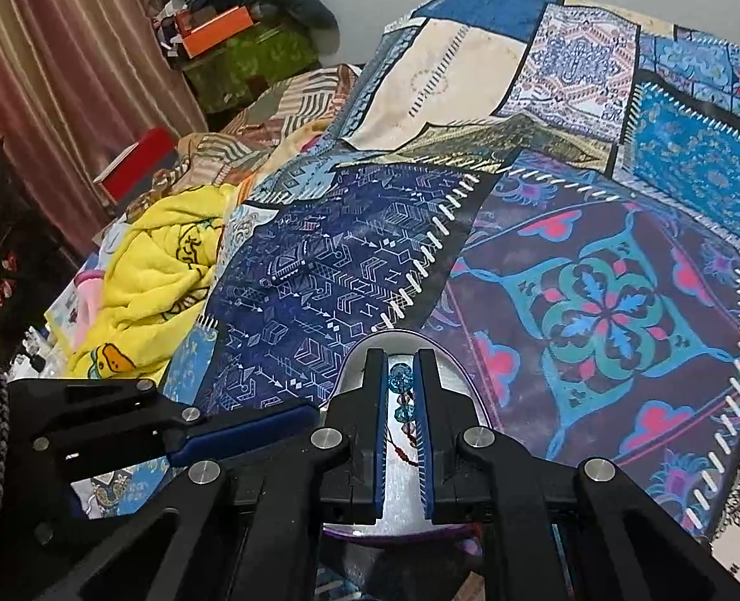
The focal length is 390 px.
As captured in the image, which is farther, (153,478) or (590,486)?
(153,478)

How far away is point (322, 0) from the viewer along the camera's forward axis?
51.39 inches

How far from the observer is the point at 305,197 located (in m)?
0.355

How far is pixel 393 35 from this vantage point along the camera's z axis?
530 mm

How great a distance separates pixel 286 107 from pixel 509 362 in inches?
39.36

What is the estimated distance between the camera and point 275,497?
65mm

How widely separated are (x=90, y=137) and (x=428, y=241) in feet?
6.033

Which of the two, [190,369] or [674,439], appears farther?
[190,369]

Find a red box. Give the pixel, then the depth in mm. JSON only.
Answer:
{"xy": [133, 164], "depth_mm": 1003}

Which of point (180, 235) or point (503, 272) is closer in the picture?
point (503, 272)

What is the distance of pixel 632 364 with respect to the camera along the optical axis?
0.524 ft

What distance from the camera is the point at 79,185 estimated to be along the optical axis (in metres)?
1.305

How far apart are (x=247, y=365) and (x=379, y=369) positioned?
0.500 feet

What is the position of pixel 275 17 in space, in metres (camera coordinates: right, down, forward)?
(-0.409, -1.139, 1.250)

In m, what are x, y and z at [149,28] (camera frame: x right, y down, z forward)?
(-1.060, -1.223, 1.262)

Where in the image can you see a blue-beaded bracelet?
(401,378)

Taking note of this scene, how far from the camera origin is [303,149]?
1.827 ft

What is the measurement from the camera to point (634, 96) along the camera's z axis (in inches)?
14.50

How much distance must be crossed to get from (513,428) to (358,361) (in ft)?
0.274
